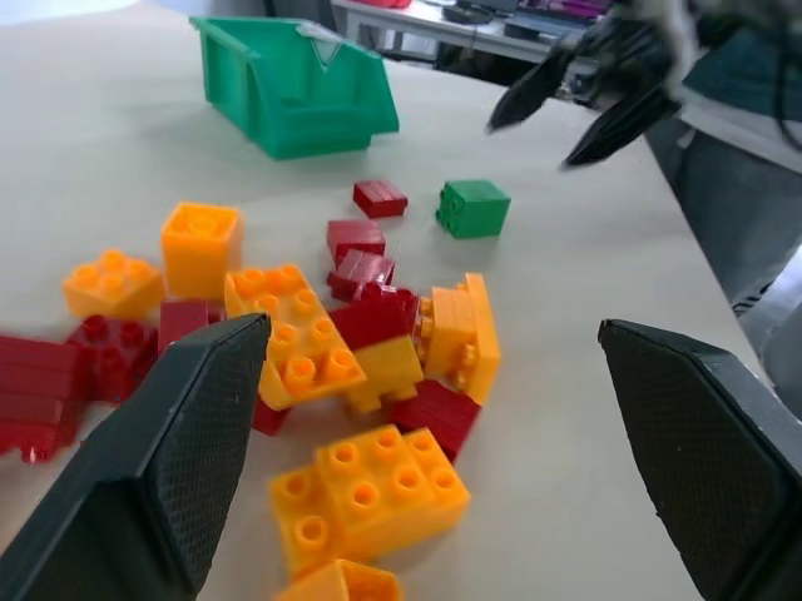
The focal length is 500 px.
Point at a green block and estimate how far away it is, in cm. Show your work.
Position in the image: (471, 212)
Edge pixels: (437, 209), (506, 209)
Span in pixels = 506 - 437 = 69 px
True span ≈ 4.7 cm
Distance = focal length × true span / span in pixels = 500 × 4.7 / 69 = 34.1 cm
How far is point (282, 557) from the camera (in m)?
0.156
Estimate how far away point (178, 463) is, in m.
0.062
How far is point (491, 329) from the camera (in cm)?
21.7
